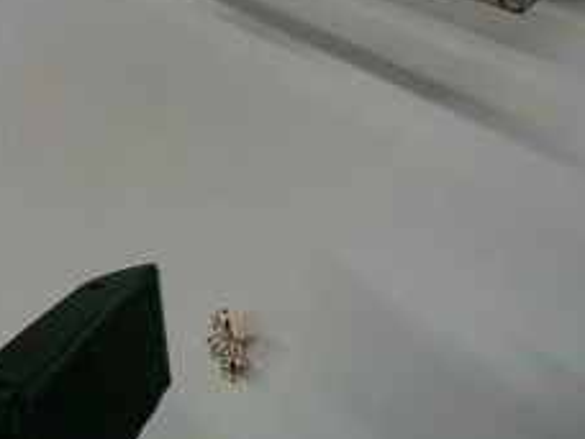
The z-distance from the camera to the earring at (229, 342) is 15.0cm.
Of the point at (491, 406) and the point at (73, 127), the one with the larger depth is the point at (73, 127).
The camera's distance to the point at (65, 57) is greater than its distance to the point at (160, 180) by 6.9cm.
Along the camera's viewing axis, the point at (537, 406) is 11.8cm out.
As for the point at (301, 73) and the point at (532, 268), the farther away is the point at (301, 73).
